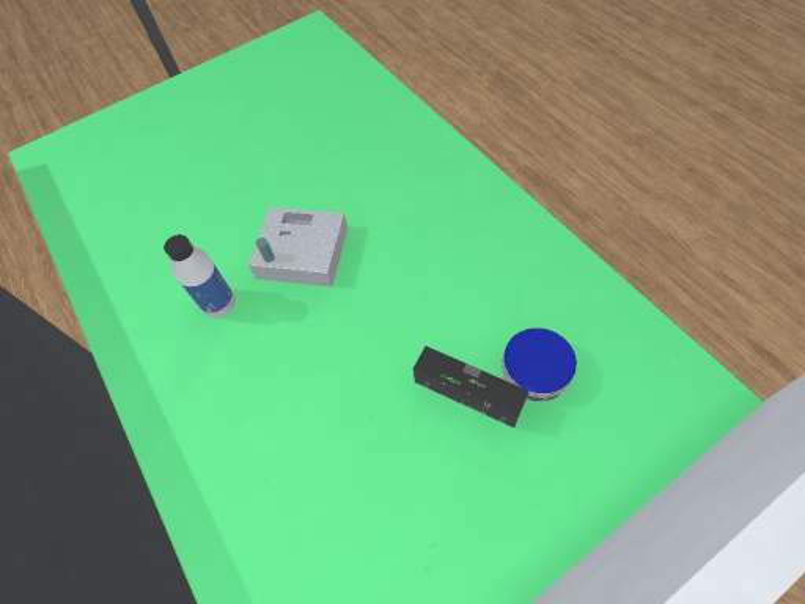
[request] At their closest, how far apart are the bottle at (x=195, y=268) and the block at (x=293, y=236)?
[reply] 3.7 cm
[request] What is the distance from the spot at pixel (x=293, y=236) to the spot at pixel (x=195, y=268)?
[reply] 15.1 cm
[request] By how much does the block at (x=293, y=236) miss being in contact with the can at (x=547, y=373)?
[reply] 25.4 cm
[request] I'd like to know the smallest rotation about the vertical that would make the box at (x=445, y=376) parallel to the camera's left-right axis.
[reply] 28 degrees
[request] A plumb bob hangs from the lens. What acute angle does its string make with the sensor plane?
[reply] 59 degrees
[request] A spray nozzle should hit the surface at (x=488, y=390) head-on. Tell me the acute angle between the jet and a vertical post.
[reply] 1 degree
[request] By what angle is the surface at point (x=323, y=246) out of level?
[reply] 0 degrees
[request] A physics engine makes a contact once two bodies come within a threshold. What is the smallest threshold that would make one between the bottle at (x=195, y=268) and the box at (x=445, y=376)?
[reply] 27.7 cm
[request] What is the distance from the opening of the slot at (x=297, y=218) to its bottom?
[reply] 1.6 cm
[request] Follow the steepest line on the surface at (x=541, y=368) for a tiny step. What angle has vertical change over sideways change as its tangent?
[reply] 0 degrees
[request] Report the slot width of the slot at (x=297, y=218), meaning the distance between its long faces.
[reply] 2.0 cm
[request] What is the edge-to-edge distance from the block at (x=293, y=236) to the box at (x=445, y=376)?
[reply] 17.4 cm
